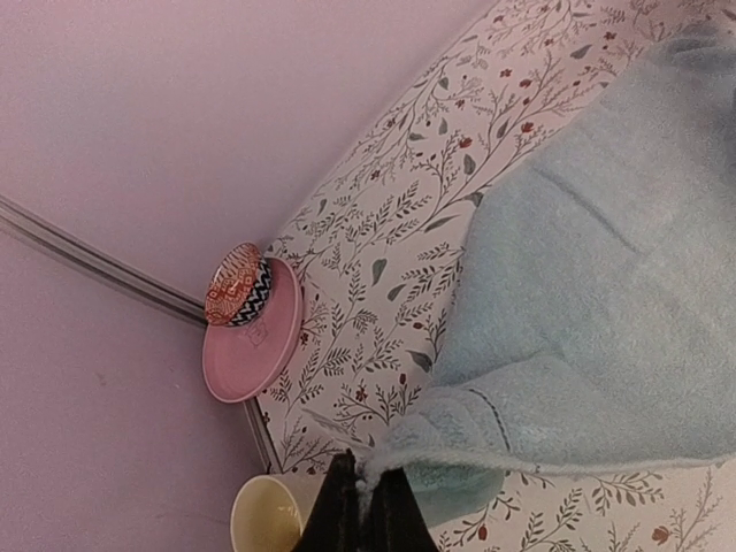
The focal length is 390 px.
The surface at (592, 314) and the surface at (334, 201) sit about 14 inches from each other.
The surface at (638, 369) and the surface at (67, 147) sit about 25 inches from each other.
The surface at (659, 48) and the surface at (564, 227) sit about 10 inches from each other.
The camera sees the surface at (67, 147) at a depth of 15 inches.
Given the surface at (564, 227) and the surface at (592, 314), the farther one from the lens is the surface at (564, 227).
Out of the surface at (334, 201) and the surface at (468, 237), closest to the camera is the surface at (468, 237).
